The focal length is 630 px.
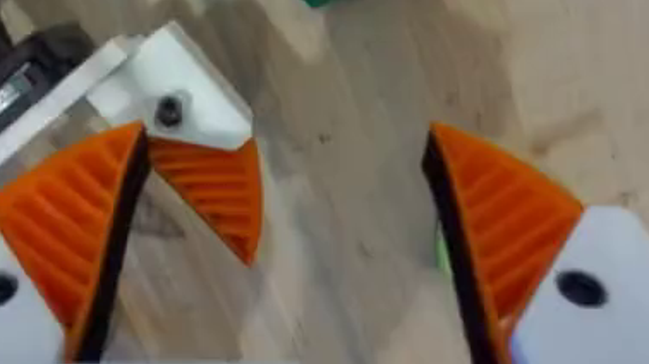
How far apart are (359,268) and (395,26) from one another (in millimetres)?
168

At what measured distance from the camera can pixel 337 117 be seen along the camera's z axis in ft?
1.315

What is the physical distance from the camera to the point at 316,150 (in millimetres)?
410

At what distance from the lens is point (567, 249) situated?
0.426 feet

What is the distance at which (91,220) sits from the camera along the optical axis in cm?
13.8

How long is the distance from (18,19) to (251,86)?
157mm

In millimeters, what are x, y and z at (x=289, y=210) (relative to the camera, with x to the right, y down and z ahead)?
(-24, 19, 428)

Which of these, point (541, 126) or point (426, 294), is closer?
point (541, 126)

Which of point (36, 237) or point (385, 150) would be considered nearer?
point (36, 237)

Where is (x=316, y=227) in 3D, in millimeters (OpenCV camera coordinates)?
(-6, 30, 432)

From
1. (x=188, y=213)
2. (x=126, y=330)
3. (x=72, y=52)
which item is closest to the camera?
(x=72, y=52)

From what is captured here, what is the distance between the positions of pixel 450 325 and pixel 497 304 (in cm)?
34.5

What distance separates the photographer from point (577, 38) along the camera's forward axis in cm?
37.6

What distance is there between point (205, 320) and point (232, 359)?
3.8 cm

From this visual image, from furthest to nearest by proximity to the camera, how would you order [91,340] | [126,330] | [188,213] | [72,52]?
[126,330], [188,213], [72,52], [91,340]

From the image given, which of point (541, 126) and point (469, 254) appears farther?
point (541, 126)

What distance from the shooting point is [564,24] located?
373mm

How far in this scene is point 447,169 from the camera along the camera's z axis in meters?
0.161

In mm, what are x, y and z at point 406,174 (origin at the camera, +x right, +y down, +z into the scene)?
(52, -6, 414)

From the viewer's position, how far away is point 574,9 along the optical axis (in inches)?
14.57

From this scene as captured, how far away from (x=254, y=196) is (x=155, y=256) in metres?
0.220

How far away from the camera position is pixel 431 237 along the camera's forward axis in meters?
0.431
